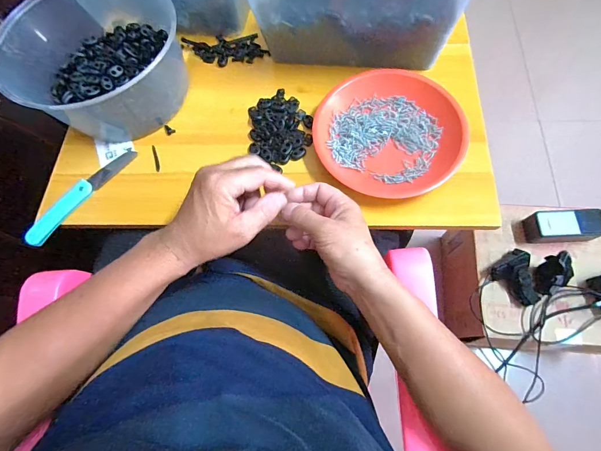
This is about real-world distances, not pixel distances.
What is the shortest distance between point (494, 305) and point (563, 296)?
128 millimetres

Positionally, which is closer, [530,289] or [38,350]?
[38,350]

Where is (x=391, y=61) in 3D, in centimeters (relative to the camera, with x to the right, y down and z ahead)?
(14.0, -24.7, 47.7)

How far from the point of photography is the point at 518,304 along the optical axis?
1.887 ft

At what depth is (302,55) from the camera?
1.597 feet

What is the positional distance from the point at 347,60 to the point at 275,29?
0.114 m

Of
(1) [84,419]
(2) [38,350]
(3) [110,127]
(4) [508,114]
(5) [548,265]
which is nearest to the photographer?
(1) [84,419]

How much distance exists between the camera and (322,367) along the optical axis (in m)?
0.314

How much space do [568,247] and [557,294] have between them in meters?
0.104

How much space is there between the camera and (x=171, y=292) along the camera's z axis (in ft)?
1.297

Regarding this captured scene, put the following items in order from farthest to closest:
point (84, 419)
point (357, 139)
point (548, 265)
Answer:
point (548, 265), point (357, 139), point (84, 419)

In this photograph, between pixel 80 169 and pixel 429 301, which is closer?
pixel 429 301

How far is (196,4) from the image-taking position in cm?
53.4

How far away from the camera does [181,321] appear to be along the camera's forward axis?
1.035 ft

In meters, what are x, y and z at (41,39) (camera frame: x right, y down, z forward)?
(-0.361, -0.262, 0.484)

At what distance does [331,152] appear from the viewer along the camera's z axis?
0.418m

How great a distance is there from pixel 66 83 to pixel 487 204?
0.610m

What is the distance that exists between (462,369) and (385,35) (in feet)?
1.382

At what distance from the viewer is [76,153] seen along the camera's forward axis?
1.651ft

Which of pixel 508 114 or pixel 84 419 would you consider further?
pixel 508 114

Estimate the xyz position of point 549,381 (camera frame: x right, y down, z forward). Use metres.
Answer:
(0.639, 0.398, 0.772)

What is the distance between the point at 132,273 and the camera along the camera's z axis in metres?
0.303

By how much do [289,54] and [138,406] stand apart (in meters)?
0.469
